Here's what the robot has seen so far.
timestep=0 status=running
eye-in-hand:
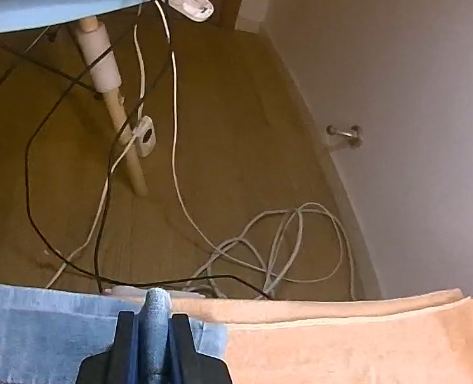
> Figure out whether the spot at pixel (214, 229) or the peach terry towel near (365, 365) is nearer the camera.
The peach terry towel near (365, 365).
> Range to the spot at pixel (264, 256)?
651 mm.
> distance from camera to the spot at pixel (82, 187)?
663 mm.
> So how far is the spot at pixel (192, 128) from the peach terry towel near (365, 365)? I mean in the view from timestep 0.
680 mm.
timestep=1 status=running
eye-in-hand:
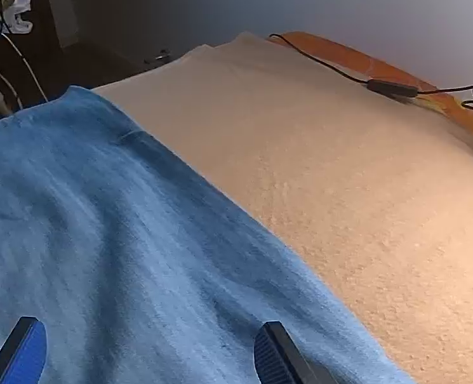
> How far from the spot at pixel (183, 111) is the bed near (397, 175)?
240 mm.
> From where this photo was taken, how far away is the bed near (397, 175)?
357 mm.
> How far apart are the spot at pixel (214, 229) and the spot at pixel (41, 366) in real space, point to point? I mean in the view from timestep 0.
543 mm.
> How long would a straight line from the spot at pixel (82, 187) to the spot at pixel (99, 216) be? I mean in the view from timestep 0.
78 mm.
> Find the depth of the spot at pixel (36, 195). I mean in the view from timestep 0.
625 mm.
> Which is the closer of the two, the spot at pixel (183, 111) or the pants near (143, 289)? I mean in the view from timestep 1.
The pants near (143, 289).
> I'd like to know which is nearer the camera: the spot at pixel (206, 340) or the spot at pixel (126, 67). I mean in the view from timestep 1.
The spot at pixel (206, 340).
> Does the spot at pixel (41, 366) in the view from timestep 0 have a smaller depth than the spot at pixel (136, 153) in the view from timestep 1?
Yes.
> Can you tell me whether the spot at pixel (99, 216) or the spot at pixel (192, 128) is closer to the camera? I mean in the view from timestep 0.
The spot at pixel (99, 216).
